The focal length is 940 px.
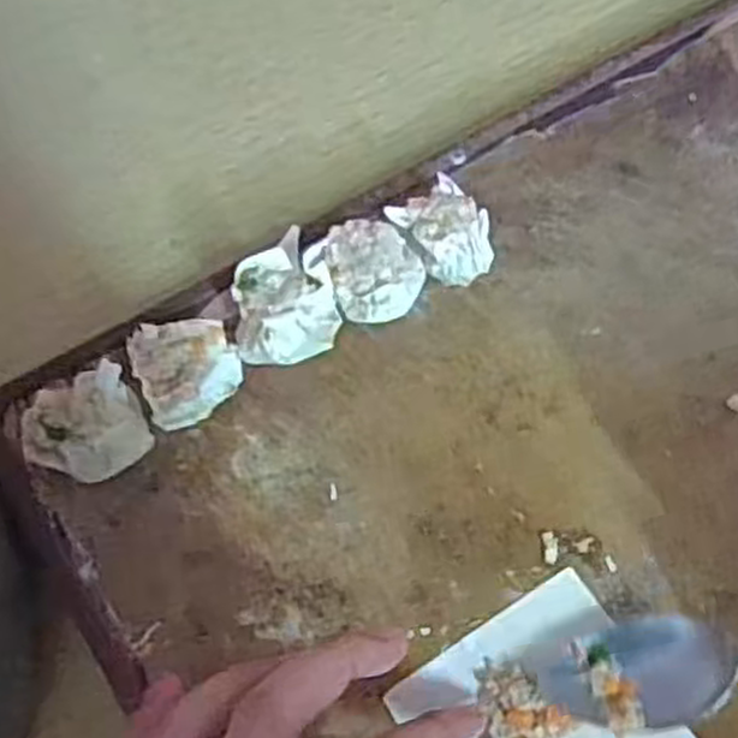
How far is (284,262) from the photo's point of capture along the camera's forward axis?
33.4 cm

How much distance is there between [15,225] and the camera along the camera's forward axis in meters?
0.39

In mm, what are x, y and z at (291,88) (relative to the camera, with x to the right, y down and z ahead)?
(-30, -114, 410)

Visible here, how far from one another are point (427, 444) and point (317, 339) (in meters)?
0.06

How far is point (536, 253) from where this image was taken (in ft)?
1.15

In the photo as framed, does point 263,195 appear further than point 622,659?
Yes

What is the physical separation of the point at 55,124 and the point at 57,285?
0.237 feet

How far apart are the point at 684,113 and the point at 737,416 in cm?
12.5

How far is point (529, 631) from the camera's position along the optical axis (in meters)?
0.30

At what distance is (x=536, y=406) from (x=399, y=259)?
7.0 cm

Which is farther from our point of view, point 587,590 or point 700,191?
point 700,191

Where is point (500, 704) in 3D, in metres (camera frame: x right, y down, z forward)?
(0.041, 0.105, 0.282)

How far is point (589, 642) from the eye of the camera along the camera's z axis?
0.930 ft

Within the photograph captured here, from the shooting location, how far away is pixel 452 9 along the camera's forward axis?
1.368 ft

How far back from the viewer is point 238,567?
1.036ft

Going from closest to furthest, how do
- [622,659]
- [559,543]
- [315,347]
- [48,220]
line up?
[622,659], [559,543], [315,347], [48,220]

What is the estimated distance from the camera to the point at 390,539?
31.6 cm

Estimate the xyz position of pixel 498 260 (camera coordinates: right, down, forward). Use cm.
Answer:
(4.9, -3.9, 35.2)

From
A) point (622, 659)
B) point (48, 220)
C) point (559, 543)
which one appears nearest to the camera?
point (622, 659)

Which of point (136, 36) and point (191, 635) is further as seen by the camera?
point (136, 36)

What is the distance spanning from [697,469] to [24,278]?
0.849ft

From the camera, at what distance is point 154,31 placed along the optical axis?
0.42m

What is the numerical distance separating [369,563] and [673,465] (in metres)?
0.11
